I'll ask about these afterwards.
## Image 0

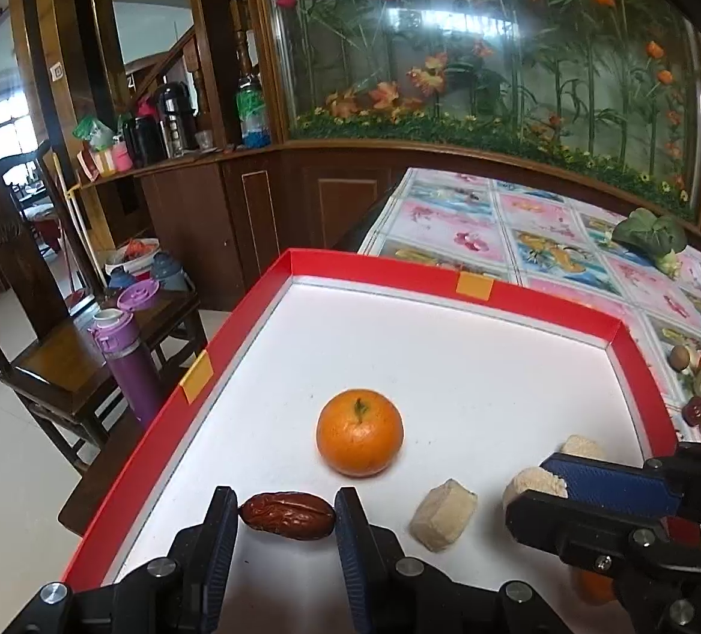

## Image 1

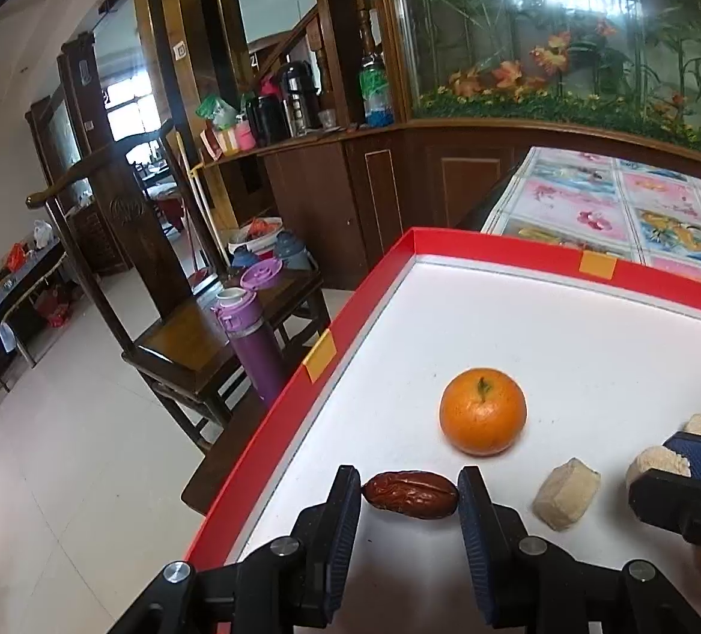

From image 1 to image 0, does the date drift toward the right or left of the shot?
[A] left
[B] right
[A] left
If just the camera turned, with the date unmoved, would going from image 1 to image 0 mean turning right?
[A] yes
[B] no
[A] yes
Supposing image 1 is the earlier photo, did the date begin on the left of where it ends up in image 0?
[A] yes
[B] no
[B] no
